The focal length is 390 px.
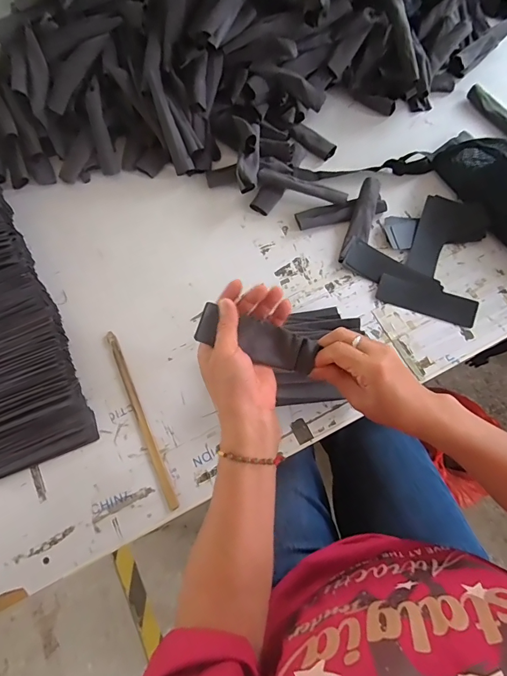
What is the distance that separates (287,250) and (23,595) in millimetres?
598

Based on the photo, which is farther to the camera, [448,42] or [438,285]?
[448,42]

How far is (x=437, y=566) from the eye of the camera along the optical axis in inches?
14.44

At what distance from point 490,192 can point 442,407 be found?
17.10 inches

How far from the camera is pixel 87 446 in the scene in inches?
21.35

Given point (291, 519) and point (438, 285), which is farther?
point (438, 285)

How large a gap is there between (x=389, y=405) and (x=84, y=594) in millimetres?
1225

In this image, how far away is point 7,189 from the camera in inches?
27.52

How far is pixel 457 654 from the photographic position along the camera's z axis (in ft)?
0.808

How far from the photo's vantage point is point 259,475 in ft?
1.216

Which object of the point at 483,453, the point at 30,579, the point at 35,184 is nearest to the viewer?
the point at 483,453

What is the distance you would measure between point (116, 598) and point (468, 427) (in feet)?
3.936

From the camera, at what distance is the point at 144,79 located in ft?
2.049

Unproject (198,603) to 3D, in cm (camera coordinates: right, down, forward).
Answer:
(-4.8, 23.1, 34.3)

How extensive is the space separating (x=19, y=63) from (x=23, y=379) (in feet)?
1.735

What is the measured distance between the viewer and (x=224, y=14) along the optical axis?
1.973 ft

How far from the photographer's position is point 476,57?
0.753 metres

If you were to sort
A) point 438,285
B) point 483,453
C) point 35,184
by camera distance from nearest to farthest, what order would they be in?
point 483,453, point 438,285, point 35,184

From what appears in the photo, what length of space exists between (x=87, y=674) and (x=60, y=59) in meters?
1.477

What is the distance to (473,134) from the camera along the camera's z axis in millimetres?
720

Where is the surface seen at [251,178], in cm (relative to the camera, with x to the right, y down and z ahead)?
(-0.3, -26.5, 65.2)

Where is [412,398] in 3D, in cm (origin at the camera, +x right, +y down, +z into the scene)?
(15.0, 5.7, 37.1)

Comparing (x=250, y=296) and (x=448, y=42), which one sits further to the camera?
(x=448, y=42)
